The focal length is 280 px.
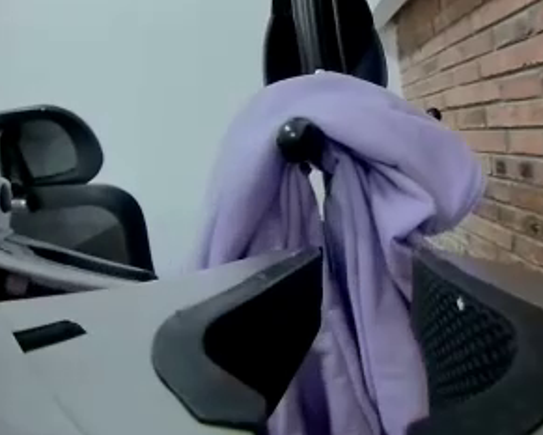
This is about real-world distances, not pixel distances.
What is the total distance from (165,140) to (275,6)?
104.0 centimetres

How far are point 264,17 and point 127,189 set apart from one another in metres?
0.950

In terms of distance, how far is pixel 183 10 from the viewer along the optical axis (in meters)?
1.007

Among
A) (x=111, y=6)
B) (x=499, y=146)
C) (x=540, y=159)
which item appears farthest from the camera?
(x=111, y=6)

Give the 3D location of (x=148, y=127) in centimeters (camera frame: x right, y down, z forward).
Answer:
(-53.8, -34.6, 117.7)

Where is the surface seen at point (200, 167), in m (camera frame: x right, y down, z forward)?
(-0.302, -0.200, 1.217)

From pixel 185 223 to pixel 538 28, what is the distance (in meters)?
1.357

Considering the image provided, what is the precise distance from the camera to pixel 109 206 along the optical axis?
1.736 ft

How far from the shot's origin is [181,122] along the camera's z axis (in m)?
1.161

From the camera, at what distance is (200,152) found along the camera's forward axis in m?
1.196

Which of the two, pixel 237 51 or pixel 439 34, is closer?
pixel 439 34

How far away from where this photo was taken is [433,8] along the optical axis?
54.1 centimetres

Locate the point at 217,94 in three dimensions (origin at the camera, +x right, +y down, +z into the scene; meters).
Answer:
(-0.244, -0.489, 1.116)

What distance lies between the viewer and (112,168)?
4.067ft

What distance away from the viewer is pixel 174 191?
125.6 centimetres

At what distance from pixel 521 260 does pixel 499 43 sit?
48.2 centimetres

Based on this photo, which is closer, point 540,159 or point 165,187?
point 540,159

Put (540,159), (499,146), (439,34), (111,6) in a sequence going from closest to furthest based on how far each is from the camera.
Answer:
(540,159) → (499,146) → (439,34) → (111,6)

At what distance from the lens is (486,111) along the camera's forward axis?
0.480 m

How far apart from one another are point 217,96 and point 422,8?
86.6 cm

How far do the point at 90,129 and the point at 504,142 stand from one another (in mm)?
853

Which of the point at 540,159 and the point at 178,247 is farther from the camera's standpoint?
the point at 178,247

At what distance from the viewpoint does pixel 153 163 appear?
4.011 feet
